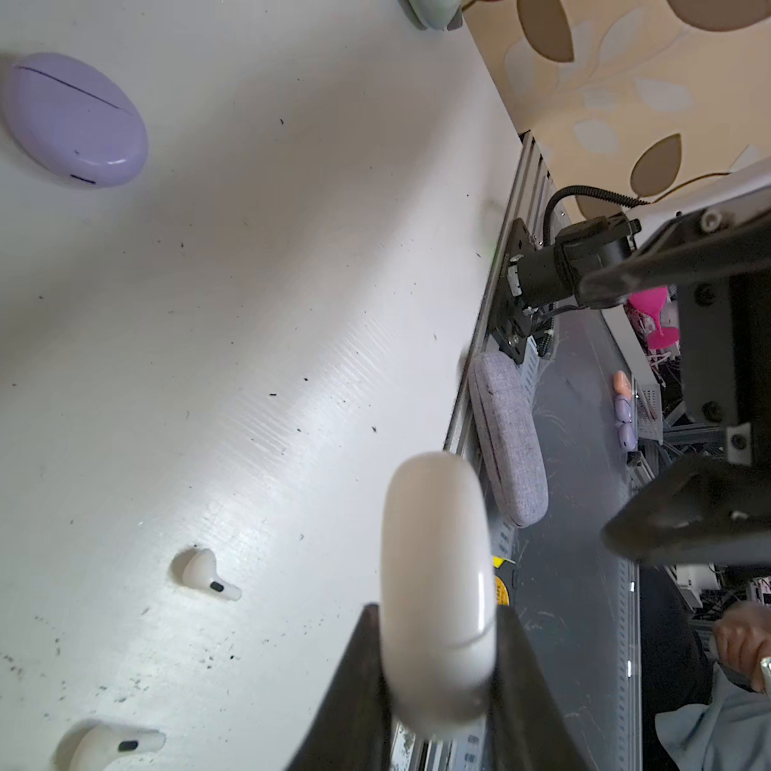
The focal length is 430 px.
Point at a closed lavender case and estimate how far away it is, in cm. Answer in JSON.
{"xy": [76, 121], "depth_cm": 18.0}
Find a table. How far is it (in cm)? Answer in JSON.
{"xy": [159, 335], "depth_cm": 21.1}
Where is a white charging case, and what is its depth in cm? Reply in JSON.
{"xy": [435, 587], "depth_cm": 7.1}
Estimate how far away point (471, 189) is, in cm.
50.4
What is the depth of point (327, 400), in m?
0.287
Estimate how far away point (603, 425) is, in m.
0.751
